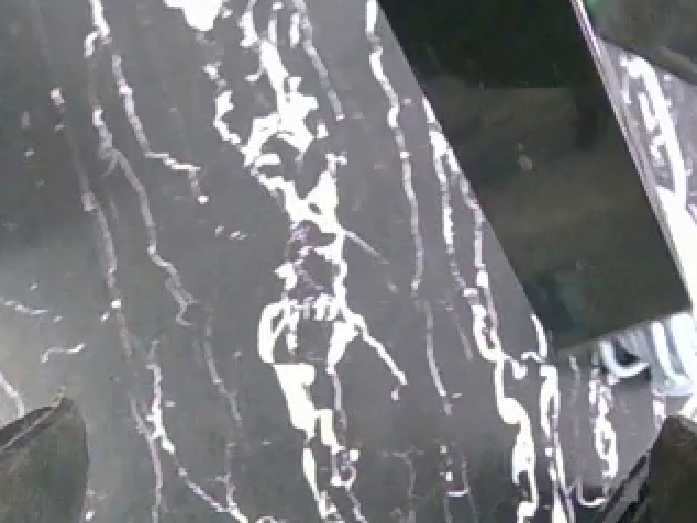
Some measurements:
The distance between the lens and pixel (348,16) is 36.9 cm.
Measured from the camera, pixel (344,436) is 35.8 cm away.
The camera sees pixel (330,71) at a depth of 35.9 cm.
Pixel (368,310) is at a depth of 37.3 cm.
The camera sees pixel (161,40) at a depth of 29.1 cm.
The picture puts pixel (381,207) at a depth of 38.3 cm.
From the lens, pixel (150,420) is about 28.2 cm away.
